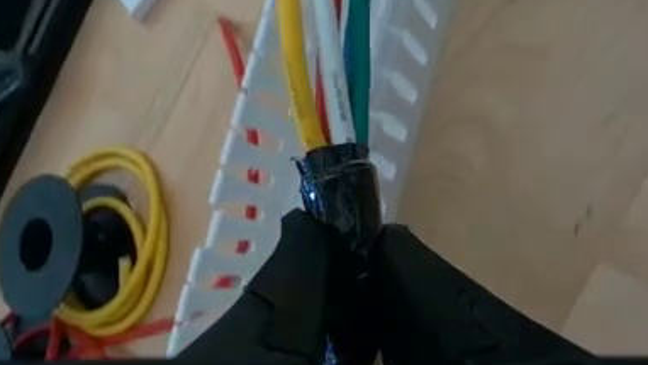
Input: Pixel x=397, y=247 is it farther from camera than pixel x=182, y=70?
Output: Nope.
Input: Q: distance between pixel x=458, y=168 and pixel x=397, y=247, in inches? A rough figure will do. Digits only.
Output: 4
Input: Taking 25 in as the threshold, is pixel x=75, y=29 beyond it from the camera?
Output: Nope.
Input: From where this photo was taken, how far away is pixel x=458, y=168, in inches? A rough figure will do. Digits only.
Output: 8
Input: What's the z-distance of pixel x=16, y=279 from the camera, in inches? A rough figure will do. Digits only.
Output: 10
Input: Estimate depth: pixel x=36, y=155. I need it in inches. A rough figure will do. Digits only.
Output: 13
